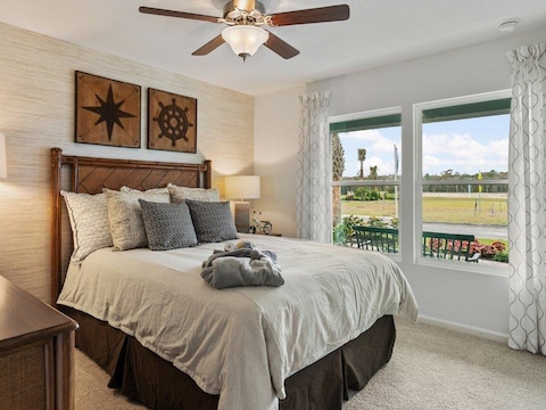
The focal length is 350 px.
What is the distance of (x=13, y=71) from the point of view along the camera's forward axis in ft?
8.57

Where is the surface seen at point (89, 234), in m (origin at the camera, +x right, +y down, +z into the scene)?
(-1.46, 0.23, 2.67)

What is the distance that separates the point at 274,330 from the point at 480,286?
98.6 inches

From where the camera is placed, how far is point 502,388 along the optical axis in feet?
7.71

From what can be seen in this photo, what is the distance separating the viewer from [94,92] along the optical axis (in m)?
3.10

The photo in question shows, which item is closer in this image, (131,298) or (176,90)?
(131,298)

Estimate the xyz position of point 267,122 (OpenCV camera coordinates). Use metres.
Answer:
(-0.08, -1.10, 4.65)

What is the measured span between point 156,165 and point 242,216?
1.18 m

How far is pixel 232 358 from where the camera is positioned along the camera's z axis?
4.72 feet

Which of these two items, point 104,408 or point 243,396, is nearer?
point 243,396

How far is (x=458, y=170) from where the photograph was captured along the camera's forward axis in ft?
11.2

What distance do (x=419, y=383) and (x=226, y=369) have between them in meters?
1.57

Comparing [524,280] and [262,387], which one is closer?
[262,387]

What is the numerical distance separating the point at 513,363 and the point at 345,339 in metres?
1.59

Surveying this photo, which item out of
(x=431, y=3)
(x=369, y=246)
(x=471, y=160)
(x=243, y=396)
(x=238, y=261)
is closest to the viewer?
(x=243, y=396)

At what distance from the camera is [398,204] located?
146 inches

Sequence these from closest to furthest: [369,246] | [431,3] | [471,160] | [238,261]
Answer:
[238,261], [431,3], [471,160], [369,246]

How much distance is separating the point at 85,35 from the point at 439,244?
12.3 ft

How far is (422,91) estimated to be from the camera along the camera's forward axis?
3483 mm

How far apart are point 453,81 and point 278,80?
1.82 metres

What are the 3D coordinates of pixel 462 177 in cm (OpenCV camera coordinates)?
(178, -26, 341)

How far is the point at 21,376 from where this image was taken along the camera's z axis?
32.2 inches

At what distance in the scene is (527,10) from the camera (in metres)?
2.63
